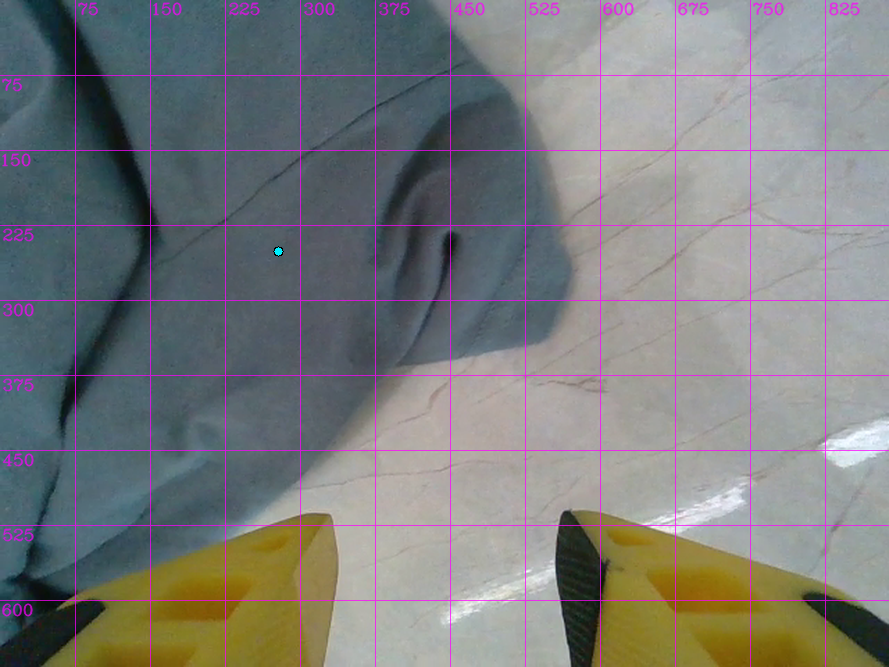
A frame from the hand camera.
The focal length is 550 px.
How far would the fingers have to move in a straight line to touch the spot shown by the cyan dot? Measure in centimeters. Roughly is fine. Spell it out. twelve centimetres
